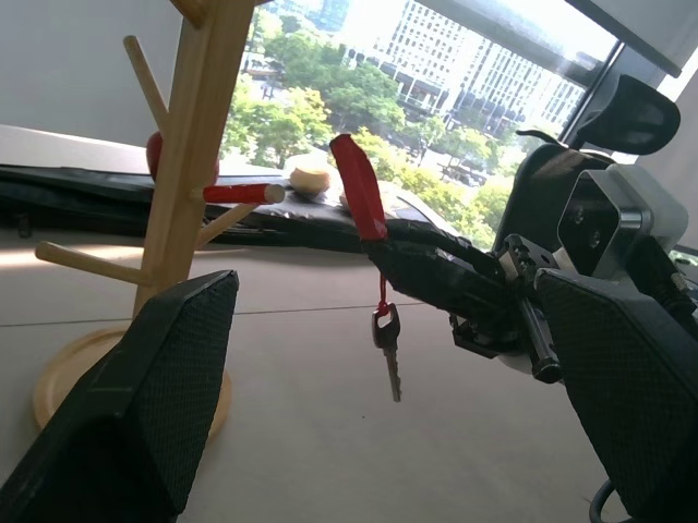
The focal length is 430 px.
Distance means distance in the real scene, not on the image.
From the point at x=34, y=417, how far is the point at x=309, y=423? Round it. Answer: It's about 0.18 meters.
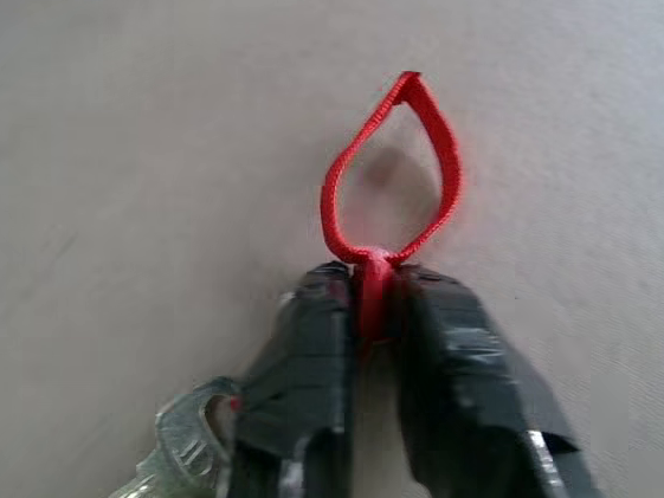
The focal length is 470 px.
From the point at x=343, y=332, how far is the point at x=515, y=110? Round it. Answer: It's about 0.09 meters.
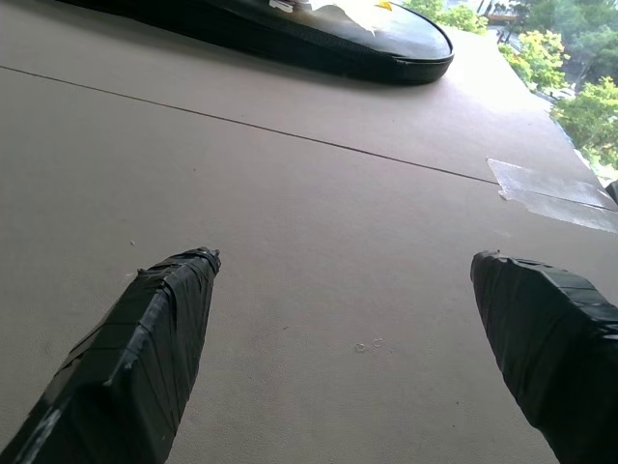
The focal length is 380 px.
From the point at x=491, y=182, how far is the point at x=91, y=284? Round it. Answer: It's about 0.29 meters.
